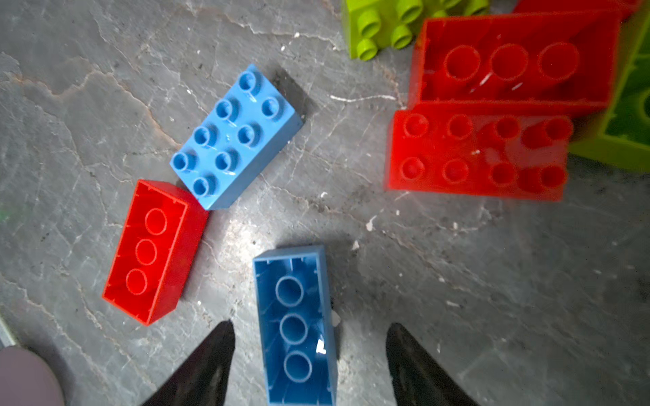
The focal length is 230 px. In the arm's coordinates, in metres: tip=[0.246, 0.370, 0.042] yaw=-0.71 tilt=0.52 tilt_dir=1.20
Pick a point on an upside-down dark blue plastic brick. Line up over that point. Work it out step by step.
Upside-down dark blue plastic brick: at (295, 326)
Spot straight below the gripper: (313, 321)
Error right in the image ~ -0.010 m
Error up in the image ~ -0.004 m
Image right, in the arm's axes = (cos(yaw), sin(yaw)) = (cos(-0.71), sin(-0.71)) = (0.758, -0.652)
Image up, in the arm's axes = (-sin(yaw), cos(yaw)) = (0.652, 0.758)
Move = error right * image right + error up * image up = -0.010 * (0.758, -0.652) + (-0.004) * (0.652, 0.758) = (-0.010, 0.003) m
Goal = tip + move = (0.246, 0.370) + (-0.010, 0.003) = (0.236, 0.373) m
Length of the move = sqrt((-0.010)**2 + 0.003**2) = 0.010 m
Already lined up (within 0.02 m)? 0.010 < 0.02, so yes
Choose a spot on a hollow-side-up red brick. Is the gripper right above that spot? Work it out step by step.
Hollow-side-up red brick: at (155, 251)
Spot straight below the gripper: (313, 321)
Error right in the image ~ -0.082 m
Error up in the image ~ 0.028 m
Image right, in the arm's axes = (cos(yaw), sin(yaw)) = (cos(-0.71), sin(-0.71)) = (0.758, -0.652)
Image up, in the arm's axes = (-sin(yaw), cos(yaw)) = (0.652, 0.758)
Move = error right * image right + error up * image up = -0.082 * (0.758, -0.652) + 0.028 * (0.652, 0.758) = (-0.044, 0.075) m
Goal = tip + move = (0.246, 0.370) + (-0.044, 0.075) = (0.202, 0.445) m
Length of the move = sqrt((-0.044)**2 + 0.075**2) = 0.087 m
Lined up (within 0.02 m)? 0.087 >= 0.02, so no
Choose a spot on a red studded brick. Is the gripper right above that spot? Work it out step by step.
Red studded brick: at (478, 155)
Spot straight below the gripper: (313, 321)
Error right in the image ~ 0.067 m
Error up in the image ~ 0.068 m
Image right, in the arm's axes = (cos(yaw), sin(yaw)) = (cos(-0.71), sin(-0.71)) = (0.758, -0.652)
Image up, in the arm's axes = (-sin(yaw), cos(yaw)) = (0.652, 0.758)
Move = error right * image right + error up * image up = 0.067 * (0.758, -0.652) + 0.068 * (0.652, 0.758) = (0.095, 0.008) m
Goal = tip + move = (0.246, 0.370) + (0.095, 0.008) = (0.341, 0.378) m
Length of the move = sqrt(0.095**2 + 0.008**2) = 0.095 m
Lined up (within 0.02 m)? 0.095 >= 0.02, so no
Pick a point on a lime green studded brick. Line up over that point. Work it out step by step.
Lime green studded brick: at (383, 24)
Spot straight below the gripper: (313, 321)
Error right in the image ~ 0.031 m
Error up in the image ~ 0.122 m
Image right, in the arm's axes = (cos(yaw), sin(yaw)) = (cos(-0.71), sin(-0.71)) = (0.758, -0.652)
Image up, in the arm's axes = (-sin(yaw), cos(yaw)) = (0.652, 0.758)
Move = error right * image right + error up * image up = 0.031 * (0.758, -0.652) + 0.122 * (0.652, 0.758) = (0.103, 0.072) m
Goal = tip + move = (0.246, 0.370) + (0.103, 0.072) = (0.349, 0.442) m
Length of the move = sqrt(0.103**2 + 0.072**2) = 0.126 m
Already lined up (within 0.02 m)? 0.126 >= 0.02, so no
